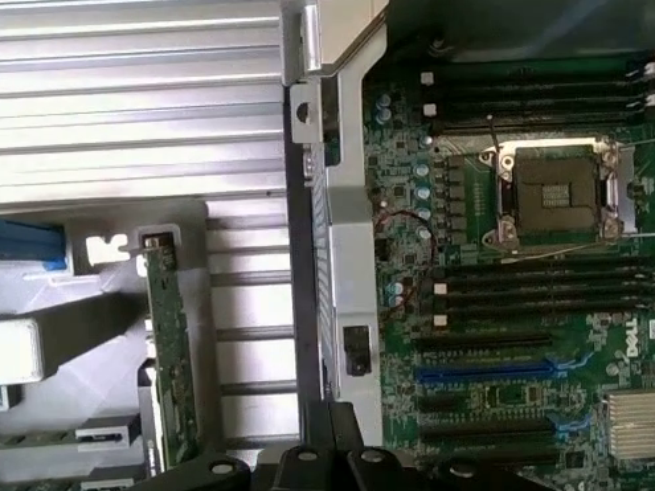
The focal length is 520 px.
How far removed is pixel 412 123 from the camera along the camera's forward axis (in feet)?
1.168

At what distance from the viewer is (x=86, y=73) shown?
363mm

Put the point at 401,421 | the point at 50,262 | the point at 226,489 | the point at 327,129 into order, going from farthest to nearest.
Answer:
the point at 401,421
the point at 50,262
the point at 327,129
the point at 226,489

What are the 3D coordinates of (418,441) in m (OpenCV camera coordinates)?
(0.062, 0.134, 0.355)

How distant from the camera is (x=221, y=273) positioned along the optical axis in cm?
36.7

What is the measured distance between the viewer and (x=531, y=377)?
0.362m

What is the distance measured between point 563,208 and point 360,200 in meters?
0.210

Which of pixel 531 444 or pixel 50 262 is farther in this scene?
pixel 531 444

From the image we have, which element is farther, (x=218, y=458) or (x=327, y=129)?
(x=327, y=129)

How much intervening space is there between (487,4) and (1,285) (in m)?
0.350

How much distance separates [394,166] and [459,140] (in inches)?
1.84

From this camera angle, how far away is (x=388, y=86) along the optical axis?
1.173ft

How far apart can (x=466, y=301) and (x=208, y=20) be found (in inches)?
10.43

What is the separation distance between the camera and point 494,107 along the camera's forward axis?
361 mm

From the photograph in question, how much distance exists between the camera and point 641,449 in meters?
0.362

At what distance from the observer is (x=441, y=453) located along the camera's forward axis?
1.170 ft

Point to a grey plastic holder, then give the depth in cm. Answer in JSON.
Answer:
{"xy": [65, 326], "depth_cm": 24.9}

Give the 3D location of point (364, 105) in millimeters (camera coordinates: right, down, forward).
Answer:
(24, -94, 356)
